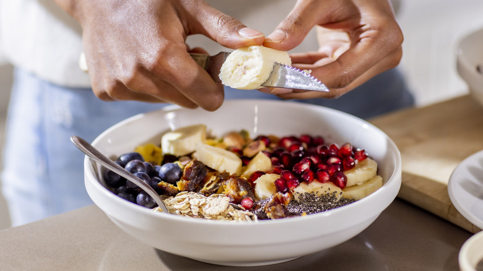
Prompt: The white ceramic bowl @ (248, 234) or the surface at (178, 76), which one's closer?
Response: white ceramic bowl @ (248, 234)

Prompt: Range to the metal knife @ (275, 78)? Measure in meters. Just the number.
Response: 0.478

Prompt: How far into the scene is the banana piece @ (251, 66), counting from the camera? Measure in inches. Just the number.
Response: 19.1

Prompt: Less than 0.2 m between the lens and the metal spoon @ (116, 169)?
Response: No

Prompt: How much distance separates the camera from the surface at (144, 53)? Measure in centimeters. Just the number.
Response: 50.7

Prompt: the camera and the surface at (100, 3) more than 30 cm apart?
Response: Yes

